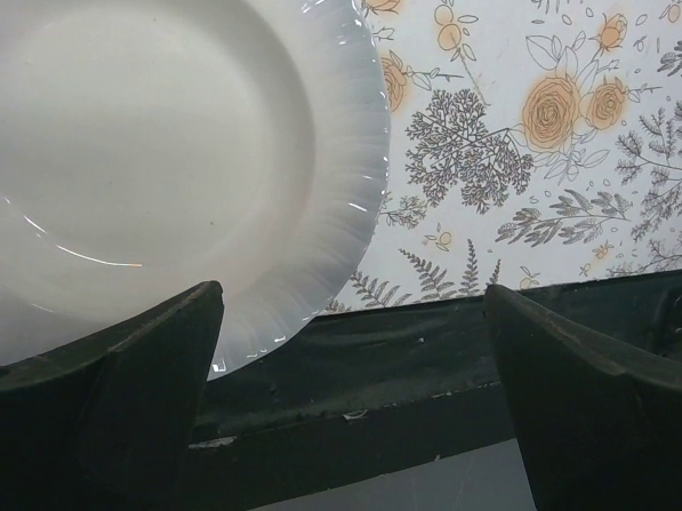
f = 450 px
how far from the white plate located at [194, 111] are the gripper tips right now
Use a full sentence.

The distance separating the white plate from the fingertips is 9.3 centimeters.

